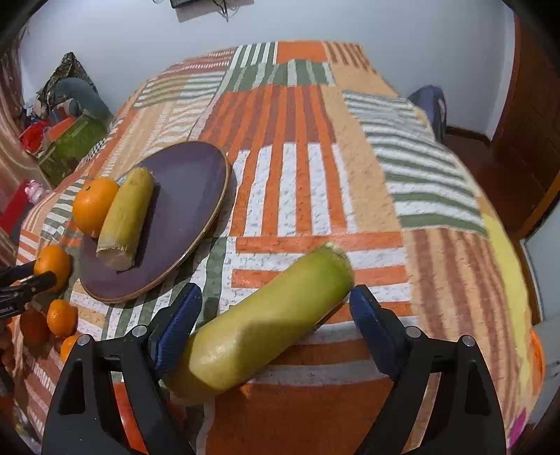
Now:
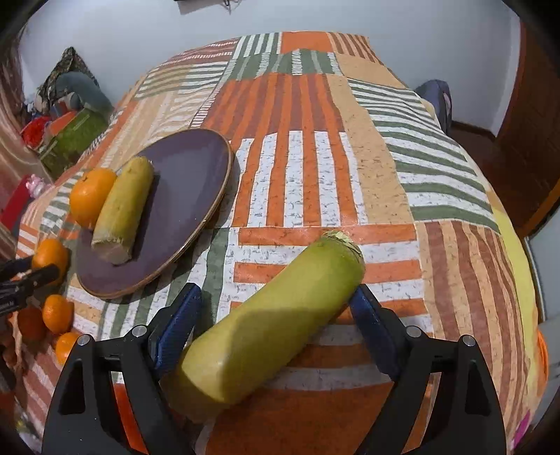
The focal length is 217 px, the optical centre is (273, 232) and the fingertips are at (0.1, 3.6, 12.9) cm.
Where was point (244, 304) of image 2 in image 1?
[241, 306]
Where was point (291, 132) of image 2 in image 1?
[286, 144]
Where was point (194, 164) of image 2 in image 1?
[193, 176]
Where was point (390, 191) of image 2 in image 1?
[379, 200]
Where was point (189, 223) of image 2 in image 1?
[189, 233]
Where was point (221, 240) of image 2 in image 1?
[220, 248]
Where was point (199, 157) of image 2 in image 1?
[197, 169]
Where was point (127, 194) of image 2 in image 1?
[130, 205]
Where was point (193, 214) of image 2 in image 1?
[193, 224]
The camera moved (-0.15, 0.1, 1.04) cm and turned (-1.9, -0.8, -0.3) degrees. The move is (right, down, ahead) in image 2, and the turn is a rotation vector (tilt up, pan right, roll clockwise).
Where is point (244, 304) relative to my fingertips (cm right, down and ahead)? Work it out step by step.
In image 1: (241, 306)
Lens distortion: small
Without the rotation = (241, 306) rotated by (1.9, 0.8, 0.3) degrees = (244, 298)
Shift in y = 298 - 304 = -6 px, too small to triangulate
Estimated depth ≈ 9.0 cm
Right of the camera = (x - centre x) * depth / focal length = (244 - 273) * 9.0 / 217 = -1.2 cm
Down from the camera = (y - centre y) * depth / focal length = (304 - 232) * 9.0 / 217 = 3.0 cm
From the fingertips = (right, down, depth) - fingertips = (-1.2, 3.0, 9.0) - (0.1, 3.6, 12.9) = (-1.3, -0.6, -3.9) cm
Is that point where the fingertips would close? maybe
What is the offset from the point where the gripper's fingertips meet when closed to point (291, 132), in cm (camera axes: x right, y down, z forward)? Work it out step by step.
In image 1: (286, 144)
Lens distortion: small
Without the rotation = (286, 144) rotated by (1.9, 0.8, 0.3) degrees = (290, 135)
Shift in y = 135 - 132 = 3 px, too small to triangulate
Estimated depth ≈ 19.4 cm
Right of the camera ≈ 1.8 cm
Down from the camera ≈ -9.7 cm
From the fingertips = (right, down, depth) - fingertips = (1.8, -9.7, 19.4) - (0.1, 3.6, 12.9) = (1.7, -13.3, 6.5) cm
Is that point where the fingertips would close? no
